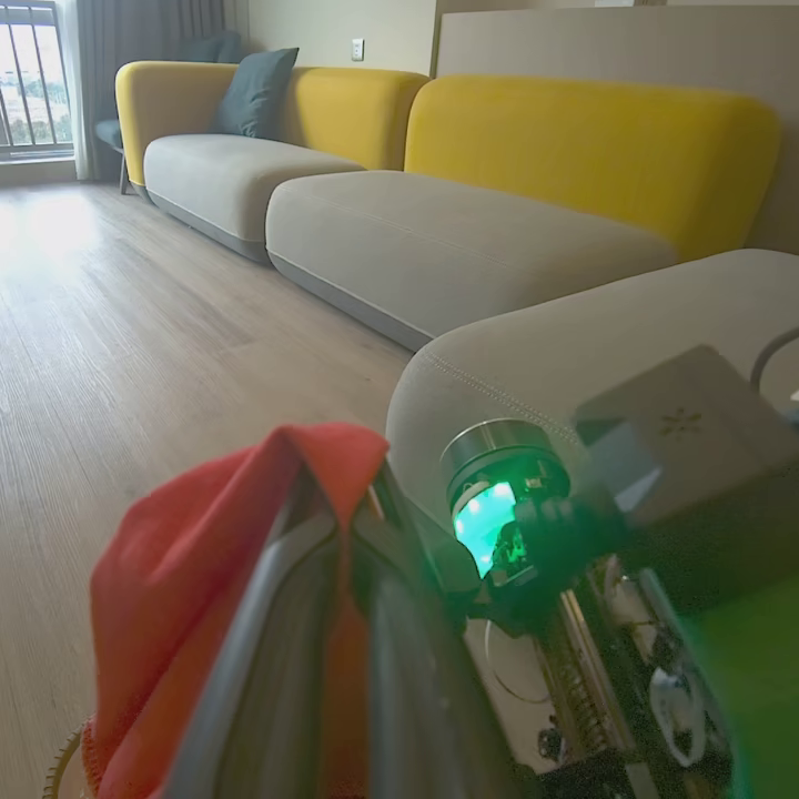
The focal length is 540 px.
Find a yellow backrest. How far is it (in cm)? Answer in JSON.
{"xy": [653, 157], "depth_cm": 143.2}
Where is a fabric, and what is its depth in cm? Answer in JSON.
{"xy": [449, 253], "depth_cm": 120.6}
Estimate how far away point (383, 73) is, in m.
2.08
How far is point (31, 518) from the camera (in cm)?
90.5
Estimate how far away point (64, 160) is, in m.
3.28
